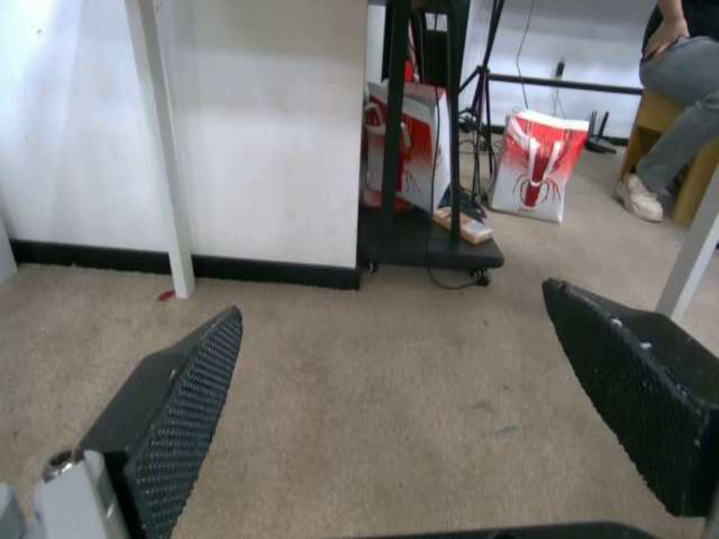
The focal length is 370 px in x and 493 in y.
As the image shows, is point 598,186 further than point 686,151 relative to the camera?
Yes

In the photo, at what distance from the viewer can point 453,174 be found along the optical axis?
1006 mm

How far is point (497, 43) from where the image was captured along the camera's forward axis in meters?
2.664

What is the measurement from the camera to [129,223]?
36.33 inches

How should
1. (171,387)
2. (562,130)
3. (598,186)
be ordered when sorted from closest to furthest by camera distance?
1. (171,387)
2. (562,130)
3. (598,186)

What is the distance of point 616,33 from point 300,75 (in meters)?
2.878

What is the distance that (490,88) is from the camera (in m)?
2.723

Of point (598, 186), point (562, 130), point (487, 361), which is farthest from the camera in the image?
point (598, 186)

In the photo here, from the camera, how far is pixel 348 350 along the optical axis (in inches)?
31.75

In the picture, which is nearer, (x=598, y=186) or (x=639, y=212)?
(x=639, y=212)

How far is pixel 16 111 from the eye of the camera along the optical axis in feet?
2.680

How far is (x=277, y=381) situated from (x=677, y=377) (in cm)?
70.3

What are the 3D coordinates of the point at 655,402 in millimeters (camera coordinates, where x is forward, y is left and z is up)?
(75, -60, -19)

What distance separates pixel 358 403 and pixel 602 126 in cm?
301.6

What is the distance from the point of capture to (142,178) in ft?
2.893

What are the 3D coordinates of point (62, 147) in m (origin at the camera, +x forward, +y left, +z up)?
(0.848, 0.711, 0.231)

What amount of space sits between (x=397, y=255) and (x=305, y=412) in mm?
465

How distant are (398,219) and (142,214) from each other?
71.4 cm

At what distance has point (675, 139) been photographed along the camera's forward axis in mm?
1511

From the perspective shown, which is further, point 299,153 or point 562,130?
point 562,130

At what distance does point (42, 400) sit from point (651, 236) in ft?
6.468

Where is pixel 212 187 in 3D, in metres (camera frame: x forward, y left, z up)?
(0.892, 0.368, 0.164)

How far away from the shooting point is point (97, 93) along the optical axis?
810mm
